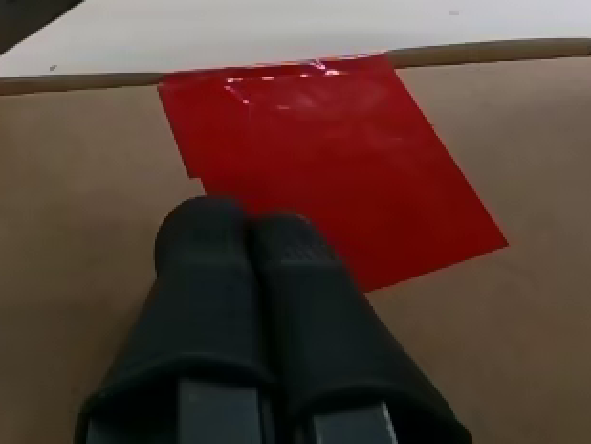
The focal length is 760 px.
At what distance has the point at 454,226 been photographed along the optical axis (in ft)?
0.425

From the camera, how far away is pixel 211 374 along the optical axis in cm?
6.5

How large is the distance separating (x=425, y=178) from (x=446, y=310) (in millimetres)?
27

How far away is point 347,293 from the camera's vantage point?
8.0 centimetres

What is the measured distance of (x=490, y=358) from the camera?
11.4 cm

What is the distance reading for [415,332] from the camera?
0.114m

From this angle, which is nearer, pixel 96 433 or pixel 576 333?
pixel 96 433

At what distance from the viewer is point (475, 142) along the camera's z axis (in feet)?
0.472

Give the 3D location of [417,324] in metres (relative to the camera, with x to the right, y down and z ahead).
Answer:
(0.018, 0.015, 0.115)

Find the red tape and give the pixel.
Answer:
[326, 159]

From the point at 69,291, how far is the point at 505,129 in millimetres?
89

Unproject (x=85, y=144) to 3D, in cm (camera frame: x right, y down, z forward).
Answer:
(-3.4, -1.3, 11.9)

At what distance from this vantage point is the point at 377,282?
0.118m

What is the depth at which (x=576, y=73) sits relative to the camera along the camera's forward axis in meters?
0.163

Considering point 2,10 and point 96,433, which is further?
point 2,10
